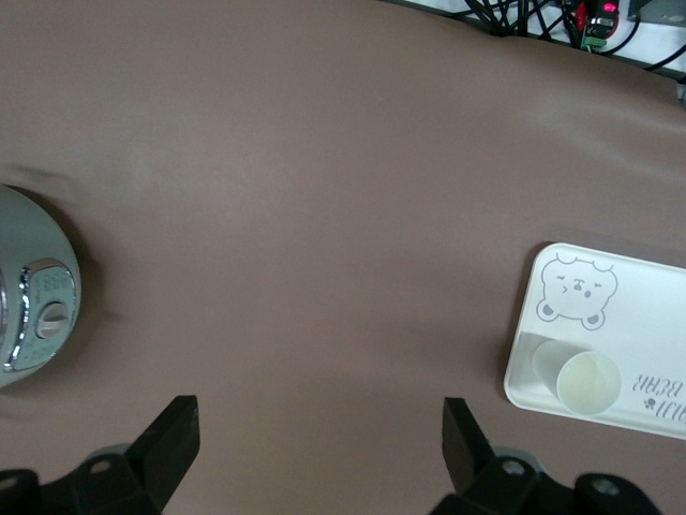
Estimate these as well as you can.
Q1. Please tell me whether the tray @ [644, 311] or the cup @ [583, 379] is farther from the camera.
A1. The tray sits farther back.

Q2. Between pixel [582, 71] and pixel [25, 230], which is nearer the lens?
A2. Pixel [25, 230] is closer to the camera.

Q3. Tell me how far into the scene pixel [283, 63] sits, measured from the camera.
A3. Around 51 cm.

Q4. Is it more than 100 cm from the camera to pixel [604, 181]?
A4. No.

